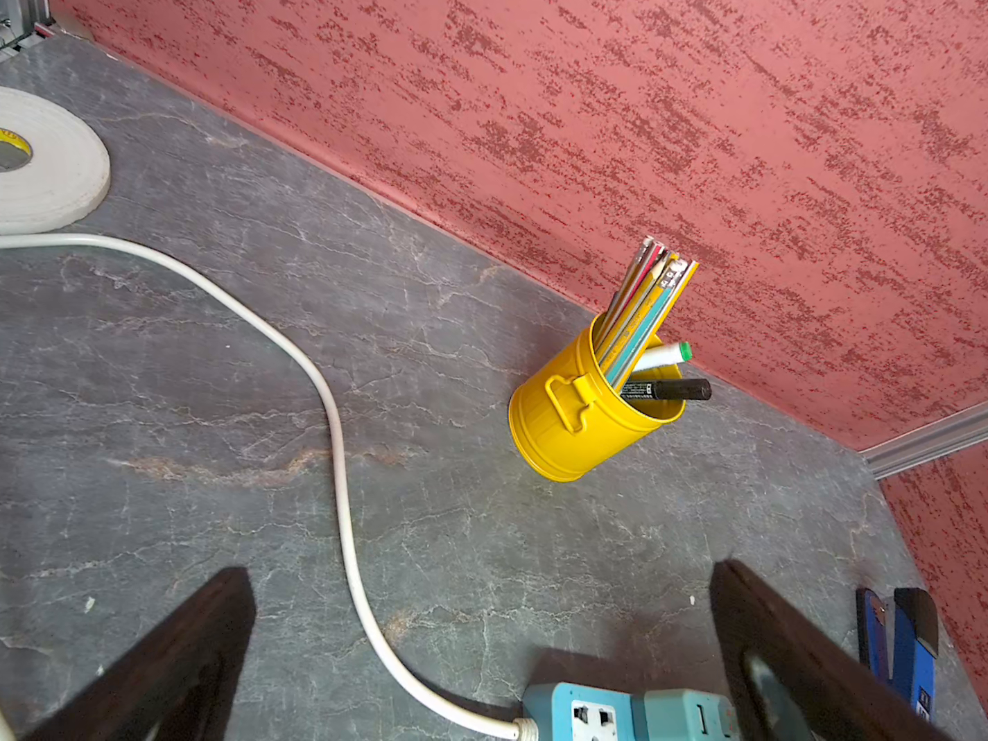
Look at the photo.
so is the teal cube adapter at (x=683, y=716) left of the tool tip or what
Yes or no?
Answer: No
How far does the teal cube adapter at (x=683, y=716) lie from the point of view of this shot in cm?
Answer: 26.5 cm, roughly.
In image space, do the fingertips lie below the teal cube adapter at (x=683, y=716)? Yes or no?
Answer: No.
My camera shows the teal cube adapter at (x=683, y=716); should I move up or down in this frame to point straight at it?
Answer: Down from the camera's view.
